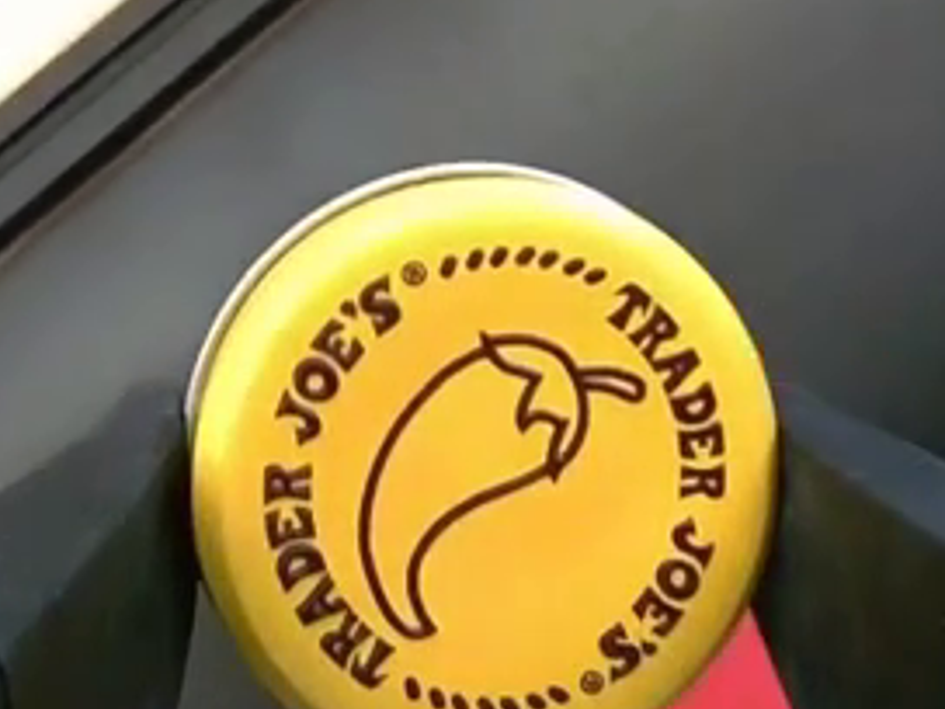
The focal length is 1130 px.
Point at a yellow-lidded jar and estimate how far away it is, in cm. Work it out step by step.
Position in the image: (477, 470)
Endpoints: (192, 472), (776, 472)
Span in pixels = 776 − 192 = 584 px
True span ≈ 4.7 cm
Distance = focal length × true span ÷ span in pixels = 1130 × 4.7 ÷ 584 = 9.1 cm
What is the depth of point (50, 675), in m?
0.064
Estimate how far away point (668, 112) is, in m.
0.255
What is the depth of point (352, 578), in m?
0.087
